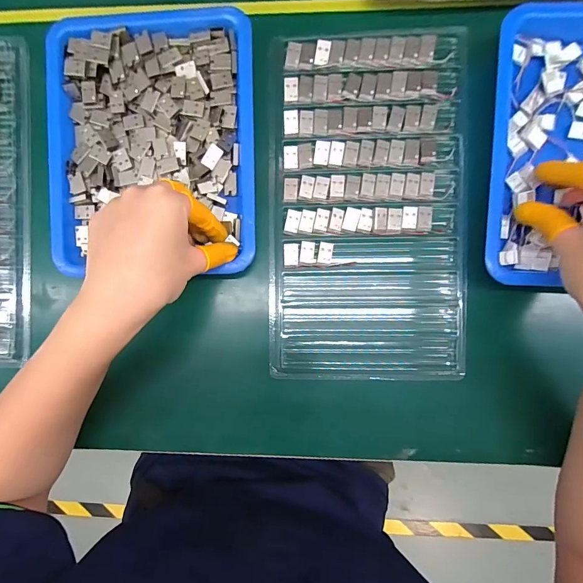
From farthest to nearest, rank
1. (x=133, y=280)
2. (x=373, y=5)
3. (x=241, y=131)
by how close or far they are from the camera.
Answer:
1. (x=373, y=5)
2. (x=241, y=131)
3. (x=133, y=280)

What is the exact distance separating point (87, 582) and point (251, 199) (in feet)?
0.978

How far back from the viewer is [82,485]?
38.89 inches

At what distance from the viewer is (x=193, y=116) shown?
12.40 inches

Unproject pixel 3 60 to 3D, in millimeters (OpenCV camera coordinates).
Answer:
(-263, -207, 319)

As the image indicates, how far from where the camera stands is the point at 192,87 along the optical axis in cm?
31.6

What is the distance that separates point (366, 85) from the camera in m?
0.337

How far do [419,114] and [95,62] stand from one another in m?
0.275

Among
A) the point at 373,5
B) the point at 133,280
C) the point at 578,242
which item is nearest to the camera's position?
the point at 133,280

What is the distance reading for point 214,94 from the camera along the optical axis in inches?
12.49

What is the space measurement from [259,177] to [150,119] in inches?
4.19

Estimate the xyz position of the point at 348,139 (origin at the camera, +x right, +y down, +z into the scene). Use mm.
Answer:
(44, -125, 330)

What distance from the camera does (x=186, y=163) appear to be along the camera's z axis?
313mm

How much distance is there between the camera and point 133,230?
8.38 inches

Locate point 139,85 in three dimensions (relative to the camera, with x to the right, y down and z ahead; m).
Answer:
(-0.133, -0.174, 0.314)

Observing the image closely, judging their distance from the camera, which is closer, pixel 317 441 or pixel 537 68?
pixel 317 441

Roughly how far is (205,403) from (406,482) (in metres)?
0.983

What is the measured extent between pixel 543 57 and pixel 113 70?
357 millimetres

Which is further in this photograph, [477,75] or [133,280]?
[477,75]

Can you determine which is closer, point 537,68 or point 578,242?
point 578,242

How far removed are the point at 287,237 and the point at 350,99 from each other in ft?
0.420

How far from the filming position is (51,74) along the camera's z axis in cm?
30.1

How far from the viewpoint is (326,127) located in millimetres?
331
